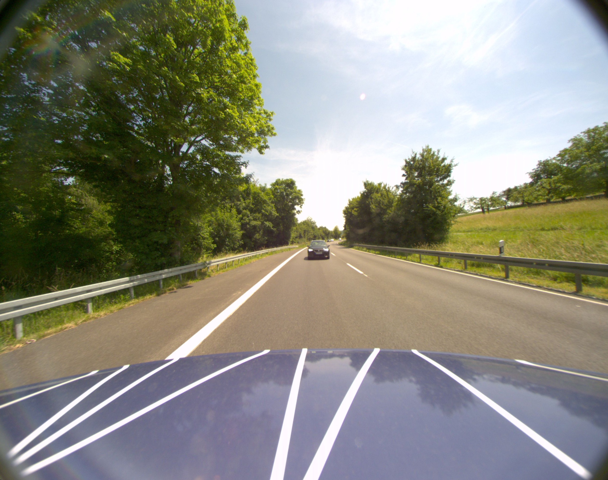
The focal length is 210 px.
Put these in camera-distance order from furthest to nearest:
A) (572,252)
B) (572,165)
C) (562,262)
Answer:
1. (572,165)
2. (572,252)
3. (562,262)

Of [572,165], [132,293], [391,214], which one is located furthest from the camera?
[572,165]

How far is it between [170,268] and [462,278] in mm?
13243

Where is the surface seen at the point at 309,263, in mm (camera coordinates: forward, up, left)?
(15822, -1530, -347)

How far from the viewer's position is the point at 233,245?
30586 millimetres

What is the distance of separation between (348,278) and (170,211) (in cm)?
977

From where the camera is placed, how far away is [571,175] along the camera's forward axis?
110 ft

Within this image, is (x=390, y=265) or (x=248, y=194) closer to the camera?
(x=390, y=265)

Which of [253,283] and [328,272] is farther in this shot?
[328,272]

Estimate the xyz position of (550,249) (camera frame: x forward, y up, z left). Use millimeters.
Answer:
(9996, -318, -11491)

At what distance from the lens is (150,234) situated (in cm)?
1008

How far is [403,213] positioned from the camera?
966 inches

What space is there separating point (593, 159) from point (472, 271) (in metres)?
49.3

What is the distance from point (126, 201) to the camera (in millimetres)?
9023

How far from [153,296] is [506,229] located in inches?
1211

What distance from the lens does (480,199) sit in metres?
48.4

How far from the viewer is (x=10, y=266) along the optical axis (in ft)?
31.7

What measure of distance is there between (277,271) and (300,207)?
115 ft

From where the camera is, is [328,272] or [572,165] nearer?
[328,272]

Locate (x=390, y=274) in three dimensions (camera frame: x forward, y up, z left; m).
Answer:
(10.26, -1.52, -4.08)

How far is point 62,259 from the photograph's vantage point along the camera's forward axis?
33.2 ft

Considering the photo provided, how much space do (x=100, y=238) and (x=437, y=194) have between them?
27457 millimetres

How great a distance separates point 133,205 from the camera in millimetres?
9528
